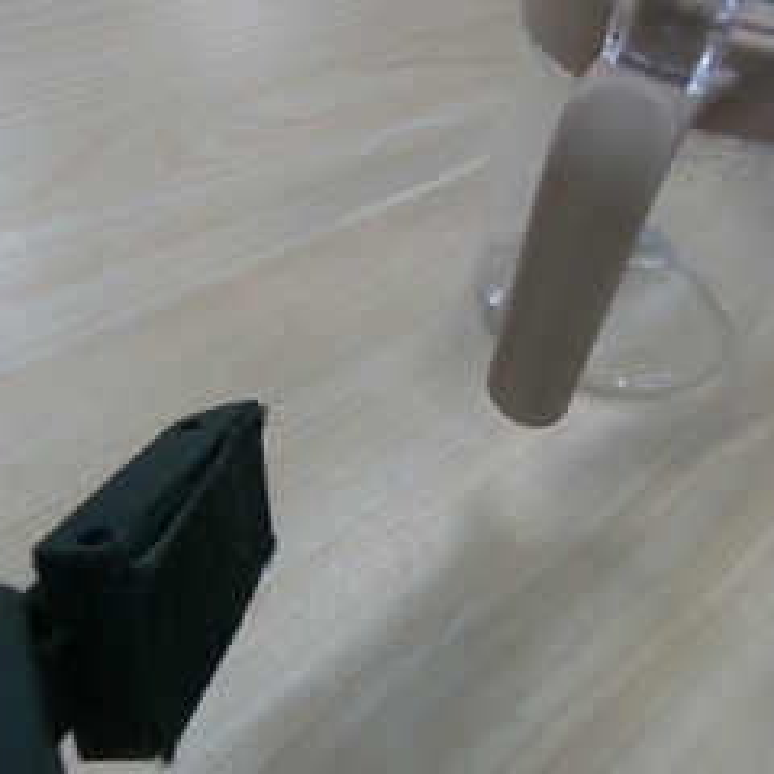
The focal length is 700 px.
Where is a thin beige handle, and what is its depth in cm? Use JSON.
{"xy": [627, 120], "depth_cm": 10.2}
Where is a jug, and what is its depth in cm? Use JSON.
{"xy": [701, 108], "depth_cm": 10.9}
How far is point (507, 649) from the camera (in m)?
0.138
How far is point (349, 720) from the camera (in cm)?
12.5
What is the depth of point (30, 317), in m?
0.172
